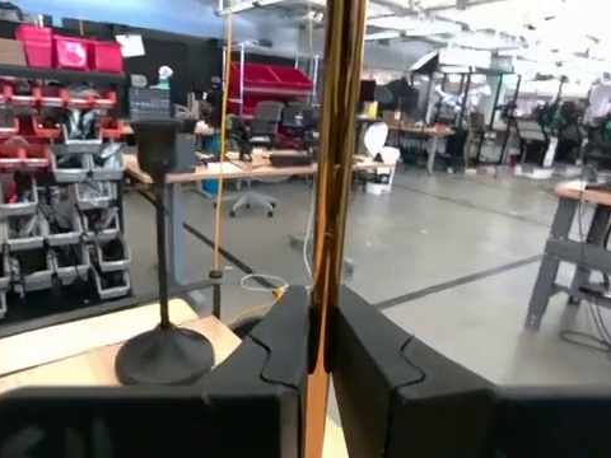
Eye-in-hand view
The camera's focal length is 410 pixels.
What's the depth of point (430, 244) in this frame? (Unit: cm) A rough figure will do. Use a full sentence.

Point (430, 244) has a depth from the camera of 362 centimetres.

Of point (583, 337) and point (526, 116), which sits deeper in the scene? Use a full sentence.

Between point (583, 337) and point (526, 116), the more distant from the lens is point (526, 116).

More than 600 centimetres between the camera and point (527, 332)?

nope

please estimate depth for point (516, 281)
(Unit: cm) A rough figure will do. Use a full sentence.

Point (516, 281) has a depth from the camera of 303 centimetres.

